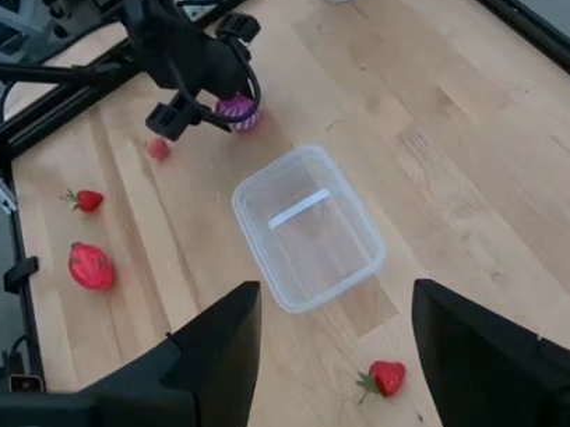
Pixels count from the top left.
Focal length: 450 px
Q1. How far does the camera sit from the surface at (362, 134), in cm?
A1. Roughly 55.5 cm.

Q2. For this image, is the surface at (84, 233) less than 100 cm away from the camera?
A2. Yes.

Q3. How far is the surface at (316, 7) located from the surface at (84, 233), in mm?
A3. About 477 mm.

